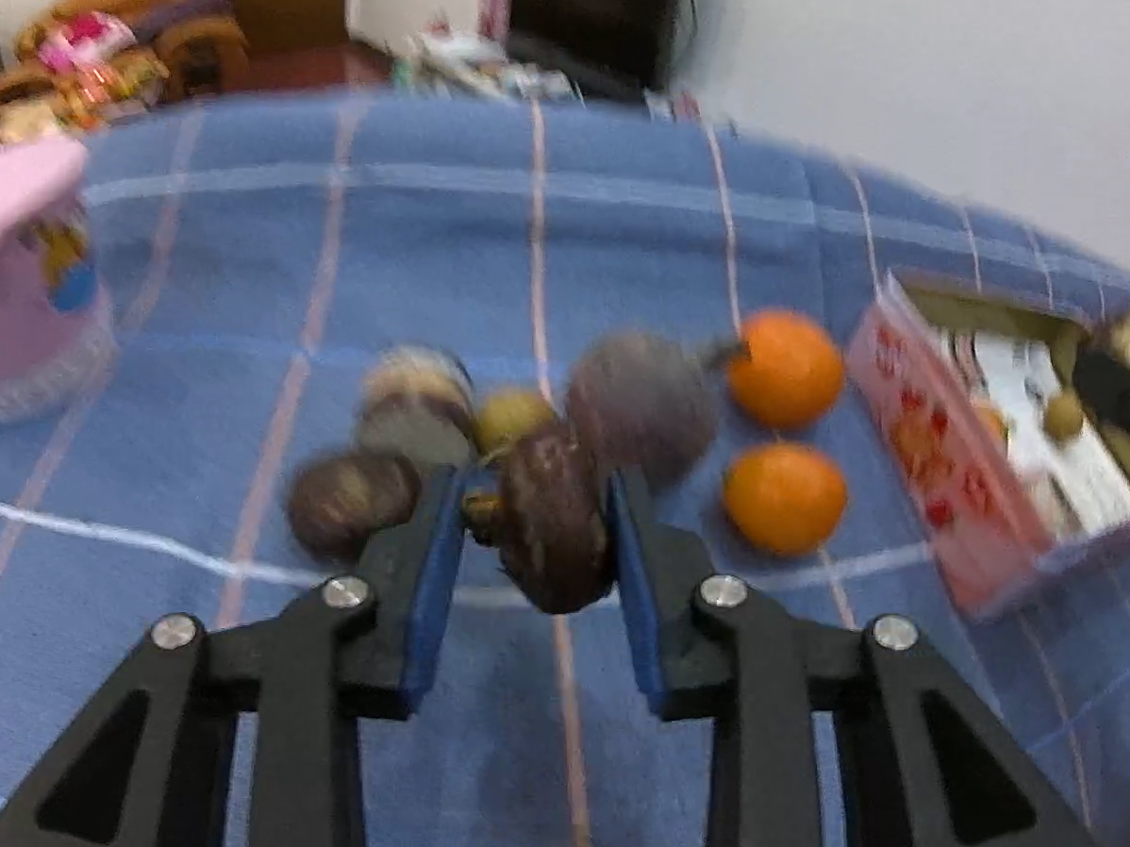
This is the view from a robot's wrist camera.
<question>Hooking the orange fruit at (784, 494) and towing it leftward across the picture would take it which way, toward the centre or away from the centre? Return JSON.</question>
<answer>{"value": "toward the centre"}</answer>
<question>Drawing a vertical line through the dark wrinkled fruit at (548, 533), how many of the orange fruit at (784, 494) and the dark wrinkled fruit at (548, 533) lie strictly to its left in the picture: one or none? Return JSON.</question>
<answer>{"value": "none"}</answer>
<question>Which would a tape measure from the camera show a smaller reading for, the orange fruit at (784, 494) or the dark wrinkled fruit at (548, 533)? Return JSON.</question>
<answer>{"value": "the dark wrinkled fruit"}</answer>
